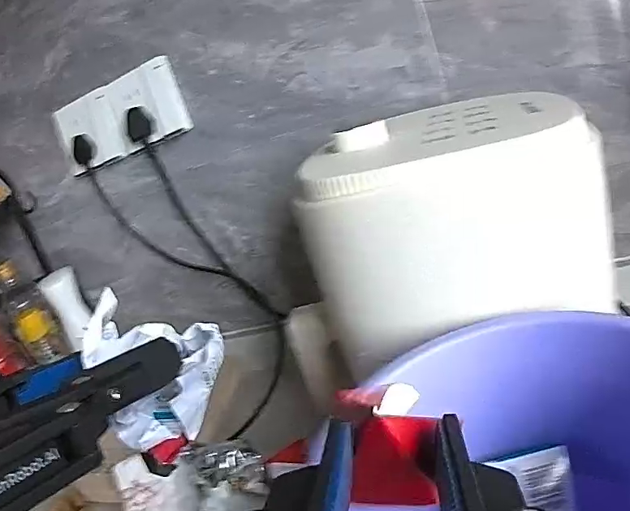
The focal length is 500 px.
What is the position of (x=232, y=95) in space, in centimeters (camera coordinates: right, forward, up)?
(-8.7, 49.2, 16.5)

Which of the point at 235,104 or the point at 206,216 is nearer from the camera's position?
the point at 235,104

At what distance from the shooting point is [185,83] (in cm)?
49.7

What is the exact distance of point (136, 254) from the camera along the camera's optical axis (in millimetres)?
601

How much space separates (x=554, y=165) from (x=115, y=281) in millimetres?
557

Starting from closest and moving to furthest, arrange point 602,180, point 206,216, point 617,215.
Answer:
point 602,180 → point 617,215 → point 206,216

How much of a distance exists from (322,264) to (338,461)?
213 millimetres

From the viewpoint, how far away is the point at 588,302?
264mm

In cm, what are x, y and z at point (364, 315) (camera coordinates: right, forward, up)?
(3.0, 30.1, -3.6)

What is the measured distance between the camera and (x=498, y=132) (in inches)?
10.41

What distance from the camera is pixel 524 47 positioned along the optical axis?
0.41m

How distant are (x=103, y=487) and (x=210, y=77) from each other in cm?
43.7

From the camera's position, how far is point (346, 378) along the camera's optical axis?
1.482ft

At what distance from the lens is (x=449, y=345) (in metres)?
0.25

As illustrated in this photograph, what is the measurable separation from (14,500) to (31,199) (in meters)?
0.57

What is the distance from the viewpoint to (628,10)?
1.186 ft

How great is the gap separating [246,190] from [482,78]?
0.879 ft

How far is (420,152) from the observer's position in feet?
0.87

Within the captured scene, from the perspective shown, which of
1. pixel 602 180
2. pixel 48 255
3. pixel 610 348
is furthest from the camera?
pixel 48 255

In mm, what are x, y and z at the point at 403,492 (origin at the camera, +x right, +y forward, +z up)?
(22, 120, -63)

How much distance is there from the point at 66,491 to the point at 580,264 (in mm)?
557

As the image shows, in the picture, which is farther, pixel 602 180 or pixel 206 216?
pixel 206 216

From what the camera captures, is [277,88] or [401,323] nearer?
[401,323]
